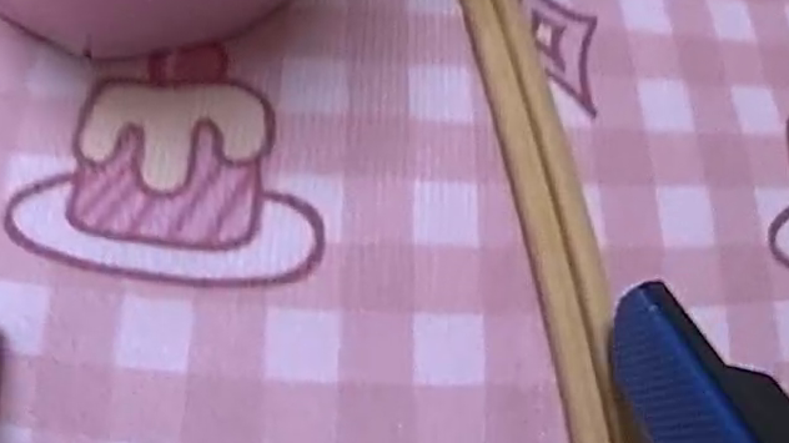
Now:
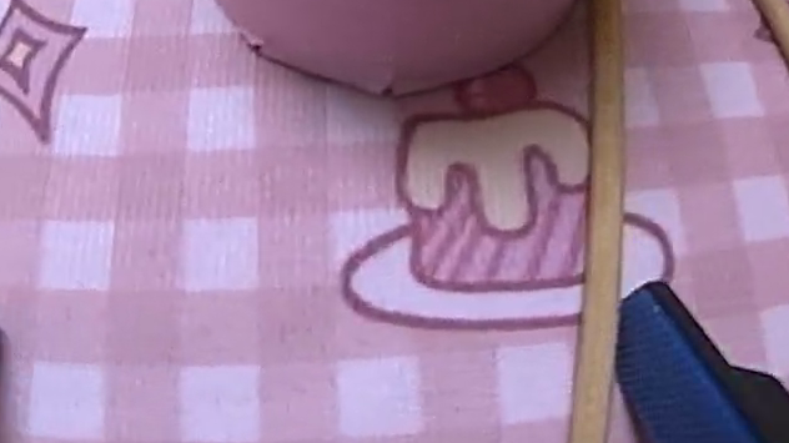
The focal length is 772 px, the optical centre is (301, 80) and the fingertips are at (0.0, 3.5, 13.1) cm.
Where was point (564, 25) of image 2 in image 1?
[276, 13]
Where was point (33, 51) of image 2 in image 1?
out of view
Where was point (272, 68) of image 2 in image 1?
[2, 24]
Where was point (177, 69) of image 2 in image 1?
out of view
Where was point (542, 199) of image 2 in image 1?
[201, 168]
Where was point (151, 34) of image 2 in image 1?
out of view
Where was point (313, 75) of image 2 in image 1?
[33, 34]
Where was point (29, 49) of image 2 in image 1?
out of view
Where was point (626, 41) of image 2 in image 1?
[334, 33]
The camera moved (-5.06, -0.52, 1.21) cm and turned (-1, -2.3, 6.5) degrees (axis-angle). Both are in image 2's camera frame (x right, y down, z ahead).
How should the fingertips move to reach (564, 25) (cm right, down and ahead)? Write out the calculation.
Match in image 1: (276, 13)
Lens distortion: small
With the camera's turn undone = (276, 13) rotated by (1, 2.3, -6.5) degrees = (299, 1)
Disparity in x = 299 - 564 = -265 px
Pixels from centre = 299 - 301 = -2 px
Depth = (focal length * move right - pixels from centre * move ahead) / disparity = (772 * (-5.06) - (-2) * 1.21) / (-265) = (-3906.32 - (-2.42)) / (-265) = -3903.9 / (-265) = 14.7 cm
Right of the camera ≈ 5.3 cm
Down from the camera ≈ -1.1 cm
Offset = (right, down, depth) - fingertips = (5.3, -1.1, 14.7) - (0.0, 3.5, 13.1) = (5.3, -4.6, 1.6) cm
If I closed now, would that point be between the fingertips? no
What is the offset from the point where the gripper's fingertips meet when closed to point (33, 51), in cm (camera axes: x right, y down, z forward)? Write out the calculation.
Match in image 1: out of view, so can't triangulate
Depth ≈ 14.2 cm
Right of the camera ≈ -5.2 cm
Down from the camera ≈ -0.6 cm
Offset = (right, down, depth) - fingertips = (-5.2, -0.6, 14.2) - (0.0, 3.5, 13.1) = (-5.2, -4.1, 1.1) cm
If I closed now, would that point be between the fingertips? no
